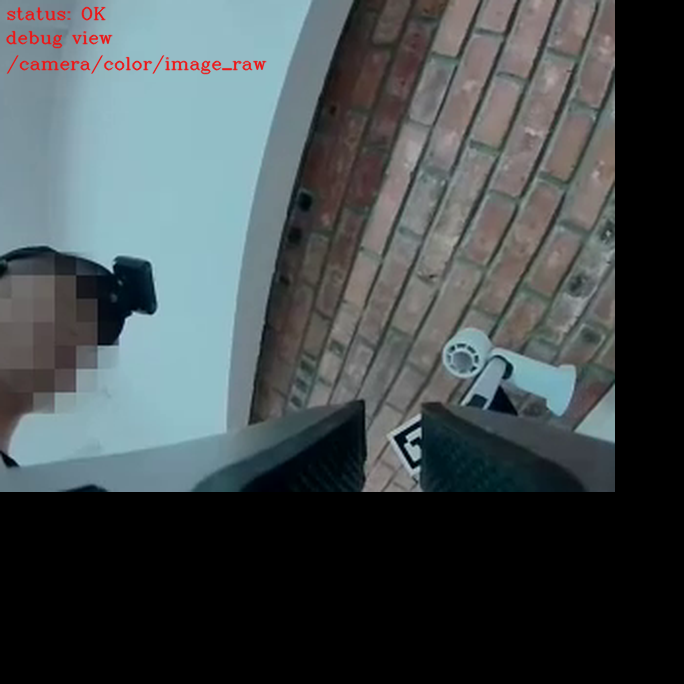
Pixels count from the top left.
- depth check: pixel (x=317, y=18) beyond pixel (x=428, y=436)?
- Yes
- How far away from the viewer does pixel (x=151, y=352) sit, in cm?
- 85.8 cm
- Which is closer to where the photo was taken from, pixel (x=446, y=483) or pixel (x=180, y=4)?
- Pixel (x=446, y=483)
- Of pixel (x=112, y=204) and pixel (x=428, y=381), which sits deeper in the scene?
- Pixel (x=112, y=204)
